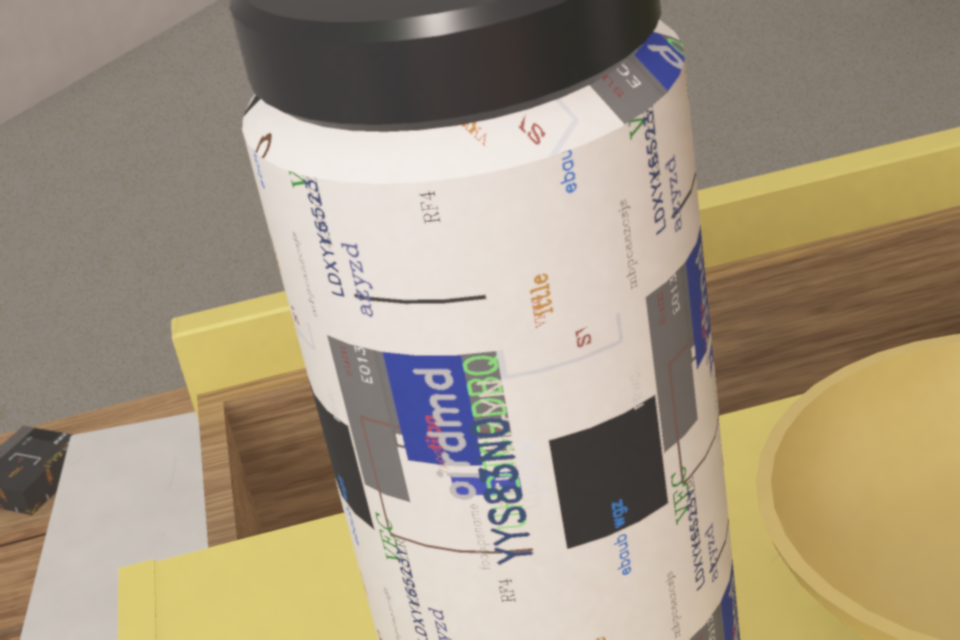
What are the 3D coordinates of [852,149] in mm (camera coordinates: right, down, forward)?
(695, -318, 2777)

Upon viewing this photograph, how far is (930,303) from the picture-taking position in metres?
0.502

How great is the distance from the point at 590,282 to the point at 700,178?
2620 mm

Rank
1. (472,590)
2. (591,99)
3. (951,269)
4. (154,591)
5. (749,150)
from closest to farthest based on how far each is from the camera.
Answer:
(591,99) → (472,590) → (154,591) → (951,269) → (749,150)

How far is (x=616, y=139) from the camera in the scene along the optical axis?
19.3 cm

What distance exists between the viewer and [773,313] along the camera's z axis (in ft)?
1.609

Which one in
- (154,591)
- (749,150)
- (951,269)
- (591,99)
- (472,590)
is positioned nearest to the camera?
(591,99)

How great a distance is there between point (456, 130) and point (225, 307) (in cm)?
29.1

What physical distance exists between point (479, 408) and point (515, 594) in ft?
0.113

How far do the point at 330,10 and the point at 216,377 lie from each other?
0.962ft

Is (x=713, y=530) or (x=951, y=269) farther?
(x=951, y=269)

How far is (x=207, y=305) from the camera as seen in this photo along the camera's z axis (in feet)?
8.748

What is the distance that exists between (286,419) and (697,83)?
109.41 inches

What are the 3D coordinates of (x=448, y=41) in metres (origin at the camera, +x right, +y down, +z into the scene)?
(-0.004, -0.034, 0.181)

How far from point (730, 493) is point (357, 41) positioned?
18.4cm

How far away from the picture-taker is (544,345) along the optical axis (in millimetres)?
201

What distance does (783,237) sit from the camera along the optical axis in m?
0.486

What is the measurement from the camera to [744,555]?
31.7 cm

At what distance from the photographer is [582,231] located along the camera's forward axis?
195mm

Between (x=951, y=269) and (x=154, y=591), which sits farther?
(x=951, y=269)

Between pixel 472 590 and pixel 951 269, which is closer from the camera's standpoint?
pixel 472 590

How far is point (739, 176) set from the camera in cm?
275.8

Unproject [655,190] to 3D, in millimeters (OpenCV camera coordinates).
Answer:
(24, -18, 202)
